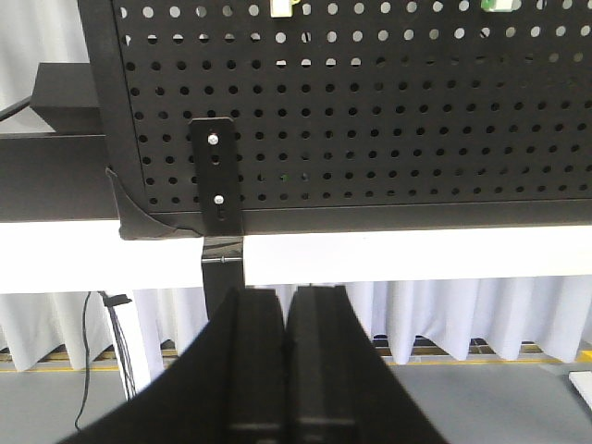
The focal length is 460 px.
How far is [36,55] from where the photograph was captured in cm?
100.2

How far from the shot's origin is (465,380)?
1280 millimetres

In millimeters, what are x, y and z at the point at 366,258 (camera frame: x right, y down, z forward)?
(62, 42, 349)

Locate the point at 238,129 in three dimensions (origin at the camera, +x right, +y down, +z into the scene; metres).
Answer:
(-0.033, -0.051, 0.321)

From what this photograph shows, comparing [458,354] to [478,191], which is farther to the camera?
[458,354]

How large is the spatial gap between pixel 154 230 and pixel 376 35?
0.702 ft

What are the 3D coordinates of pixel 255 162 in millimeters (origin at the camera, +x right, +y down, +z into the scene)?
(-22, -30, 336)

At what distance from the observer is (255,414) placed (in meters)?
0.072

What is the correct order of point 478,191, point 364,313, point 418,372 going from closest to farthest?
point 478,191 → point 364,313 → point 418,372

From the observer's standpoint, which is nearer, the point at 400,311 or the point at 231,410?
the point at 231,410

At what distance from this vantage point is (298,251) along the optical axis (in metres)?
0.351

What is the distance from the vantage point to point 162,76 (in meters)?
0.300

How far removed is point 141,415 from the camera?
0.065 m

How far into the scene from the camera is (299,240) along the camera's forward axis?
14.11 inches

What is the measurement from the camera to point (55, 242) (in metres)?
0.359

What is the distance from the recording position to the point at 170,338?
129.8 cm

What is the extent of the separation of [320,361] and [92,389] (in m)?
1.360

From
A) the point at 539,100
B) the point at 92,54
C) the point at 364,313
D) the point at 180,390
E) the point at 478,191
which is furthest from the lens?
the point at 364,313

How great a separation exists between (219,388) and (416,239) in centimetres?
30.8

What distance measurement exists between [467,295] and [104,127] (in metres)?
1.123

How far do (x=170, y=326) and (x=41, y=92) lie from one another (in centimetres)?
102.5

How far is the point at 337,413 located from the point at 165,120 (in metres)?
0.276

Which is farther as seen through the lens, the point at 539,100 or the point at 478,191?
the point at 478,191
